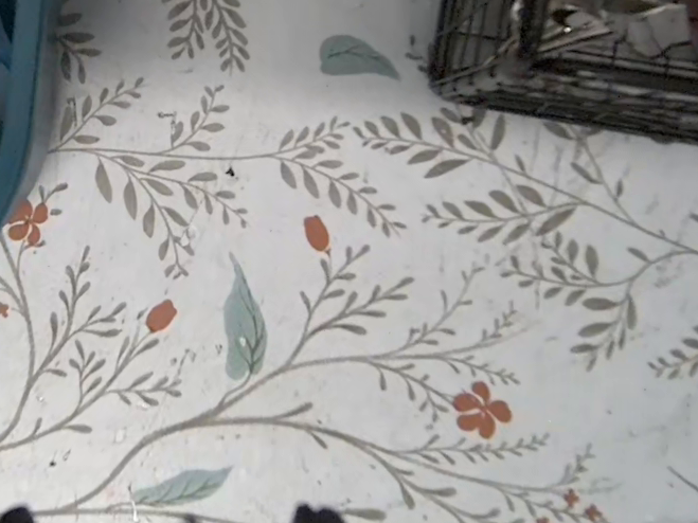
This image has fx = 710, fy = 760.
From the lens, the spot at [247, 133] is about 206 mm away.
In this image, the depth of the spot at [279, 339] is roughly 215 mm.
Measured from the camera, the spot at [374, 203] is 214 mm away.
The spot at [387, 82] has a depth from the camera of 211 mm.
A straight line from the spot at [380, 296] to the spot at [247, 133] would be 58 mm long.
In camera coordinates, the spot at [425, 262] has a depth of 218 mm.
